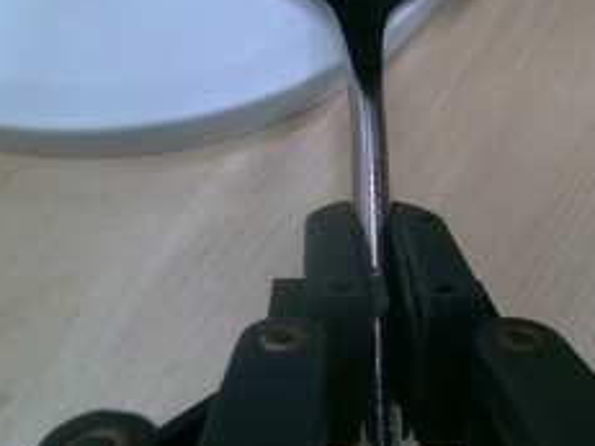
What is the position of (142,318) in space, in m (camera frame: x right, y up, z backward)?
(-0.032, -0.020, -0.119)

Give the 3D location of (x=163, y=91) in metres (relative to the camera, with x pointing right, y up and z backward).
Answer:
(-0.029, 0.029, -0.123)

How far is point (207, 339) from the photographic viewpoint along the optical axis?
0.119m

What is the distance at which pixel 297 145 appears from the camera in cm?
13.2

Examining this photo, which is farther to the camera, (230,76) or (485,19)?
(485,19)

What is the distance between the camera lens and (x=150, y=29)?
0.421 ft

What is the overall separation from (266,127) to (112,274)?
4.8 cm

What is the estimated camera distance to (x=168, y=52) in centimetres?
12.6

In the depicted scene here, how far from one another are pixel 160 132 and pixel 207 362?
0.050 metres

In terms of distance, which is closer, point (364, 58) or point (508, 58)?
point (364, 58)

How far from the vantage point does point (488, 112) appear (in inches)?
5.42

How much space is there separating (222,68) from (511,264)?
0.079m

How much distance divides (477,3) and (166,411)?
0.415ft

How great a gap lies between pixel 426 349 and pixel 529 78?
3.84 inches

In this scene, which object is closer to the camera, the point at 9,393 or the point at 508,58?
the point at 9,393

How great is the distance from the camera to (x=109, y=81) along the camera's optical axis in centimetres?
12.4

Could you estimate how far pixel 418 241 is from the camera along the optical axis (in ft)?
0.280

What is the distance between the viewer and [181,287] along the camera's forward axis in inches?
4.79

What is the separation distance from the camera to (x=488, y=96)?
0.456 feet

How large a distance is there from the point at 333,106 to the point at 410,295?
6.9 centimetres

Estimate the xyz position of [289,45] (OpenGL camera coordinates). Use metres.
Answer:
(-0.002, 0.041, -0.128)
